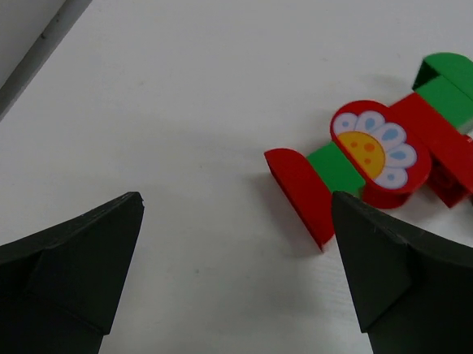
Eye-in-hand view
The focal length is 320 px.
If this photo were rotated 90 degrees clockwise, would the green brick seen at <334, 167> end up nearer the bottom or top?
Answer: bottom
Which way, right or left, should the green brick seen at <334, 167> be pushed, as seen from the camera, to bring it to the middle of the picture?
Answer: left
